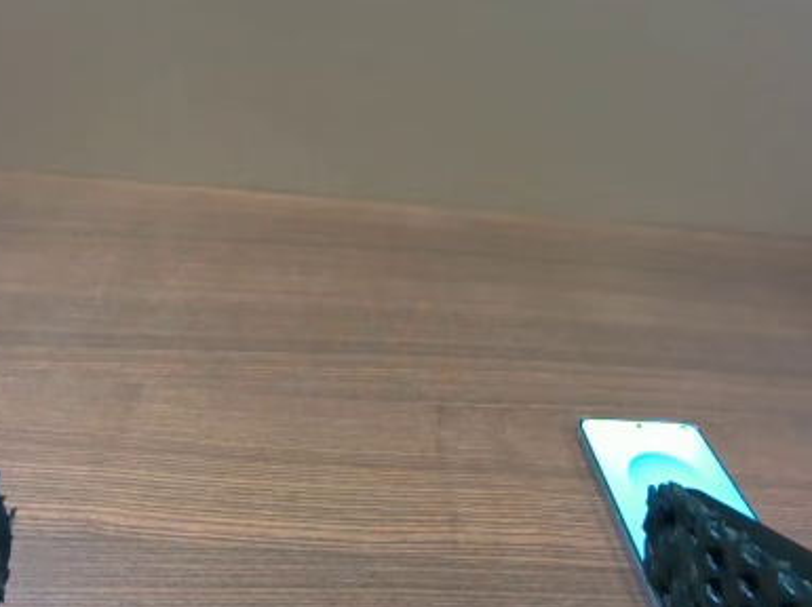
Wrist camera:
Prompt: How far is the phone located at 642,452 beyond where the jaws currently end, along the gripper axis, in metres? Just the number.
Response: 0.212

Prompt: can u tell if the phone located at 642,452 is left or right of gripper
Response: right

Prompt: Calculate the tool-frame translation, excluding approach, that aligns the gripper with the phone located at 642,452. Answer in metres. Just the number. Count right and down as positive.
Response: (0.160, 0.171)

